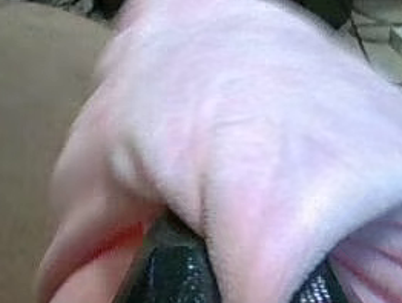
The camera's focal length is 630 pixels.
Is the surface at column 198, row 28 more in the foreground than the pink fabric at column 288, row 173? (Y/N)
N
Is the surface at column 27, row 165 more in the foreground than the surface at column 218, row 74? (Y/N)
N
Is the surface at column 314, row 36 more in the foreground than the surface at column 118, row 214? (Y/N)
N
